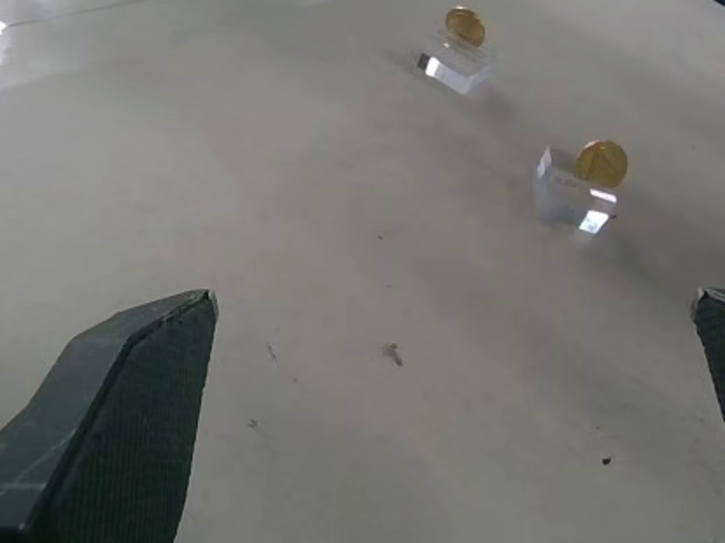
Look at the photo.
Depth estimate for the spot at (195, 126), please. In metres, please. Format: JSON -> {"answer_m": 0.261}
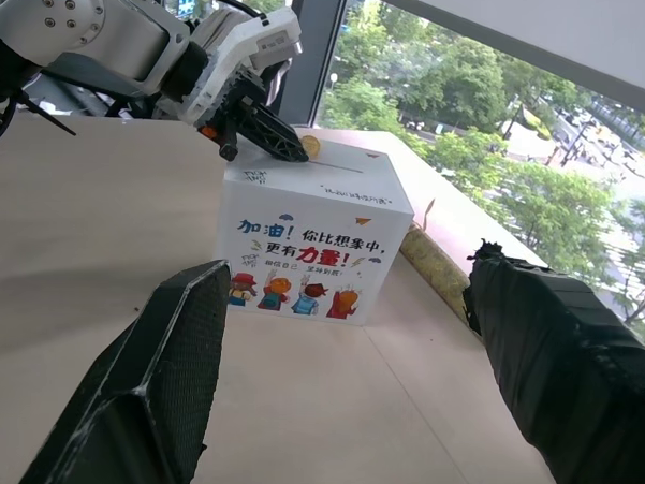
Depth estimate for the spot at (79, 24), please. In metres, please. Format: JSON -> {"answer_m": 0.265}
